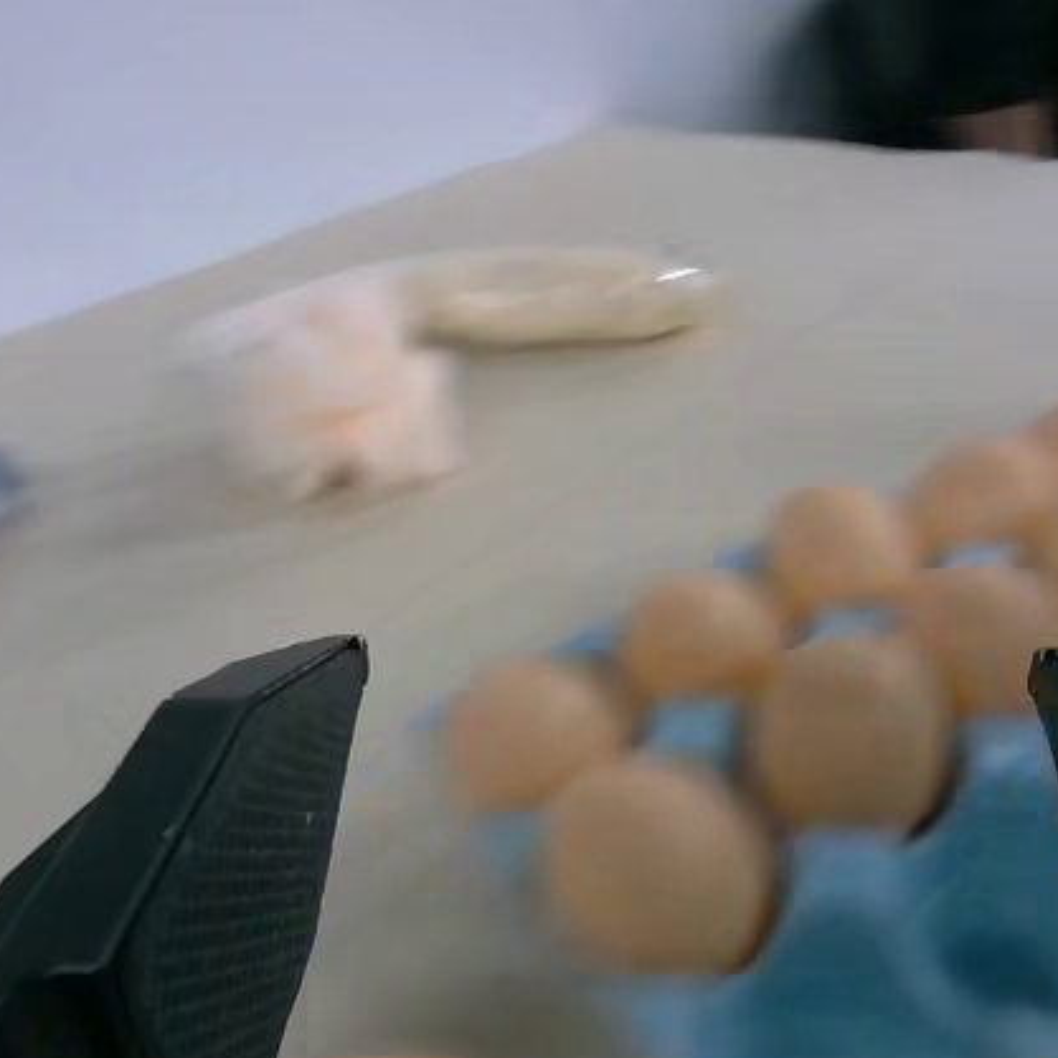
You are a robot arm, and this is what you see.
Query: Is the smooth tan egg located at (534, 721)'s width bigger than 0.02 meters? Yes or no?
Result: Yes
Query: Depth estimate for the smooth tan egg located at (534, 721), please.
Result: 200 millimeters
